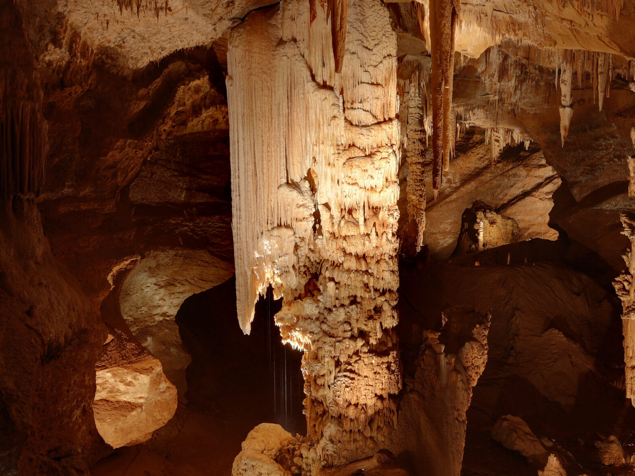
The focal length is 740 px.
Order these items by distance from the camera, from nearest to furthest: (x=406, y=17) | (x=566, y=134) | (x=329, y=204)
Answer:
(x=329, y=204), (x=406, y=17), (x=566, y=134)

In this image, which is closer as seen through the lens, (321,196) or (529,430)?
(321,196)

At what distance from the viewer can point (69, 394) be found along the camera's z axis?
6225 mm

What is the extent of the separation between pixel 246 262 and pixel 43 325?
159 cm

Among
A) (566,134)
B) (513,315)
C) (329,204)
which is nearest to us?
(329,204)

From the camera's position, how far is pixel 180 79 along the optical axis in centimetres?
822

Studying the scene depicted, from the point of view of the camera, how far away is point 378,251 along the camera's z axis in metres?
5.98

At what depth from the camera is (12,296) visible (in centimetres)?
532

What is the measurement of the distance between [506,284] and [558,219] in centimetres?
179

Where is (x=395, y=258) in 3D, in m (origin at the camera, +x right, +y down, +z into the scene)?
(0.66, 0.17, 6.13)

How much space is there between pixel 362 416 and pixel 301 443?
23.2 inches

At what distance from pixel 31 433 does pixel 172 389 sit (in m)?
4.41

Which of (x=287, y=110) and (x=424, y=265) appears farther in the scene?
(x=424, y=265)

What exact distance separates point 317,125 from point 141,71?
2635mm

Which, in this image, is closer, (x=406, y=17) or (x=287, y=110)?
(x=287, y=110)

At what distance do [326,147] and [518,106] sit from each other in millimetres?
5401

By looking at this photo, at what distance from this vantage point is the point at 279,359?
10941 millimetres

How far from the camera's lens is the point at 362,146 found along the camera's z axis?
594 centimetres

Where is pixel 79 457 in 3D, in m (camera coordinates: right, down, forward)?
(-1.65, 1.53, 5.40)

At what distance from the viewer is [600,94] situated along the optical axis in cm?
719

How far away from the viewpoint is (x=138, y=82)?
7.69 metres

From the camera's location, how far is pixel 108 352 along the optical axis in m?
8.45

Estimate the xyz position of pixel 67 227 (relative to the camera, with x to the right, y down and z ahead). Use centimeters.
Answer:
(-240, -11, 743)
